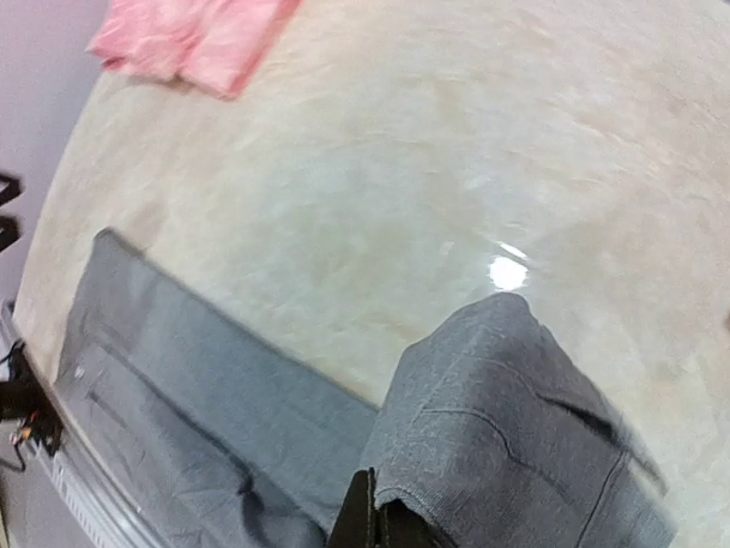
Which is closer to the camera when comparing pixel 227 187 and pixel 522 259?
pixel 522 259

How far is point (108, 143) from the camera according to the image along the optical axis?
1.473 ft

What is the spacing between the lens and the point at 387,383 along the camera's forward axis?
27.2 centimetres

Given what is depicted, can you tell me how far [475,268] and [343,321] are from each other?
3.93 inches

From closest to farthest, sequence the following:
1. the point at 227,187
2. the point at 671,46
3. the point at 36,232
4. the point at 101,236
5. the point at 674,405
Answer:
the point at 674,405 < the point at 671,46 < the point at 227,187 < the point at 101,236 < the point at 36,232

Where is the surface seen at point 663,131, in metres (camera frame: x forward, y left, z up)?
(0.221, -0.208, 0.100)

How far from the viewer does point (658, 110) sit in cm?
22.3

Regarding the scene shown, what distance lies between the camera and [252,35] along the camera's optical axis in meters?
0.336

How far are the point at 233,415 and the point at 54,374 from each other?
0.349 metres

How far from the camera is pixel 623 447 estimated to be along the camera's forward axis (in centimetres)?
20.8

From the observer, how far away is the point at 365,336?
0.283 meters

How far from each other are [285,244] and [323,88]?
13.9 centimetres

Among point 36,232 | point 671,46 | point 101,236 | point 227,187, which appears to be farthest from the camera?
point 36,232

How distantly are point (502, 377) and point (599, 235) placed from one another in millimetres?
111

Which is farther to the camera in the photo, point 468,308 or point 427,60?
point 427,60

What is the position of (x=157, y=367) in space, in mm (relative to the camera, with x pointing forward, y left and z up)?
(345, 195, -87)

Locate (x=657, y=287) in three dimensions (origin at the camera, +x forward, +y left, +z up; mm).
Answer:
(214, -186, -8)

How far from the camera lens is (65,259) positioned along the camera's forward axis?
0.455 metres

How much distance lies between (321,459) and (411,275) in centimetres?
14.8

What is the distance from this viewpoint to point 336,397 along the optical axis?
0.916 feet

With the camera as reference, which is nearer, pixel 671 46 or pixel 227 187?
pixel 671 46

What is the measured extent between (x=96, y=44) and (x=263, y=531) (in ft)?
1.801

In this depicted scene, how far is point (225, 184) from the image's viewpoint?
1.152 feet
